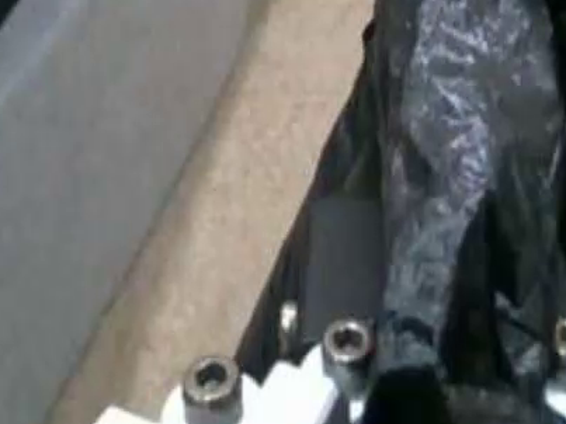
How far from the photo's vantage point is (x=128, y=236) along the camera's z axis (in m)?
0.527

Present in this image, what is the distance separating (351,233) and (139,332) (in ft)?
1.367

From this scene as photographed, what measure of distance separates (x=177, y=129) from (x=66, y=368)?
165 millimetres

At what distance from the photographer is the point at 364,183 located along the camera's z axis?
0.119 m

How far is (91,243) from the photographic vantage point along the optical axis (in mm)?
486

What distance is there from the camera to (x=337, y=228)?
0.115 metres

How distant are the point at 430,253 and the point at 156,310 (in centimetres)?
44.1

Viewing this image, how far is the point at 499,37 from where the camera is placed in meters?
0.110

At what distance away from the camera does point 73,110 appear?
442 millimetres

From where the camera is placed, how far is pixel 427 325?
0.296 ft

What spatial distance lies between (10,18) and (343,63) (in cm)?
31.1

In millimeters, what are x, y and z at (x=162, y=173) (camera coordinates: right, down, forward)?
(-94, -24, 558)

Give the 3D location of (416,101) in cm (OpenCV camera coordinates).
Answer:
(2.1, -1.3, 10.7)

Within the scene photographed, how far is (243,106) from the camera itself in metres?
0.626

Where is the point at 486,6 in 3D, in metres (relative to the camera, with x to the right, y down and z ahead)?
(0.035, -0.026, 0.113)

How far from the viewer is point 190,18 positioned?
56.4cm

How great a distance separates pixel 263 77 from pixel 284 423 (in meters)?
0.570
